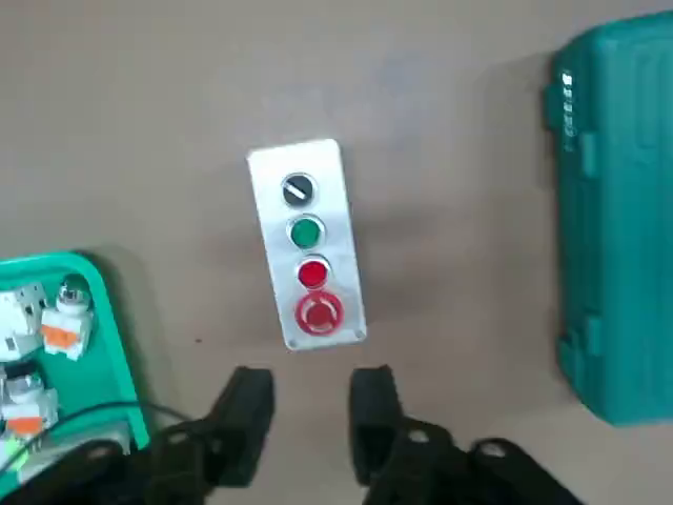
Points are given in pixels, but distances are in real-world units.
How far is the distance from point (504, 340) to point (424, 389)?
100mm

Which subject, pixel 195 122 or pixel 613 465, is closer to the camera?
pixel 195 122

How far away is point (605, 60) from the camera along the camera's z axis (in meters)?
0.30

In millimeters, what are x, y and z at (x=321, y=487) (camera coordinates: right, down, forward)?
(-21, 267, 468)

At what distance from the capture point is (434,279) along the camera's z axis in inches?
16.14

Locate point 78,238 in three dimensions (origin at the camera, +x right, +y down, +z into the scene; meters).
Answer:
(-0.257, -0.018, 0.397)

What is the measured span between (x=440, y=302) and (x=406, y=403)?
12.1 centimetres

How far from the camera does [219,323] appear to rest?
419mm

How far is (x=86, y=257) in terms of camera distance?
0.40m

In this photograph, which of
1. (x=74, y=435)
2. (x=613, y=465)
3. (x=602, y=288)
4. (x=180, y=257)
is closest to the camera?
(x=602, y=288)

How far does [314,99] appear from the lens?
0.37 meters

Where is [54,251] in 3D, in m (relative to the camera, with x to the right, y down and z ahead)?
(-0.283, -0.005, 0.399)

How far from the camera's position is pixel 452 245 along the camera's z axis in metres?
0.40

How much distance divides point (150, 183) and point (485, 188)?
1.047ft

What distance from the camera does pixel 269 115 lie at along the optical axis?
0.37 metres

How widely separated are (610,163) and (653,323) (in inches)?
5.65

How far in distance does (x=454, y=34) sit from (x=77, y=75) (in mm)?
340

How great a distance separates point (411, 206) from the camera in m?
0.39

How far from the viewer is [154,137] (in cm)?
37.6

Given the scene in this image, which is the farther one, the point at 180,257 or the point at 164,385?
the point at 164,385

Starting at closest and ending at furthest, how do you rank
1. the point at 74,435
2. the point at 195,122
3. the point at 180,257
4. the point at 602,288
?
the point at 602,288 → the point at 195,122 → the point at 180,257 → the point at 74,435

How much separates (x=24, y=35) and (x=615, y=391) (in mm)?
610

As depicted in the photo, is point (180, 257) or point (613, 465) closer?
point (180, 257)
